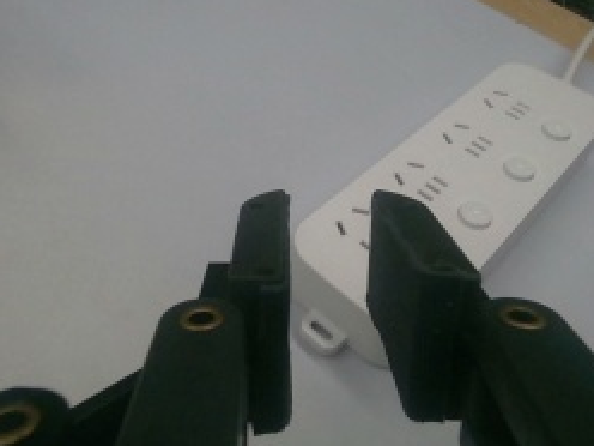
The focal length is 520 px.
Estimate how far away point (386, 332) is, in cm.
9.0
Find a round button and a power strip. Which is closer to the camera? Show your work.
Round button: pixel (475, 214), depth ≈ 21.8 cm
Power strip: pixel (489, 157), depth ≈ 24.7 cm
Compare the depths: 21.8 < 24.7
Closer to the camera: round button
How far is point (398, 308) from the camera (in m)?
0.085
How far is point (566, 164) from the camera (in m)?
0.249
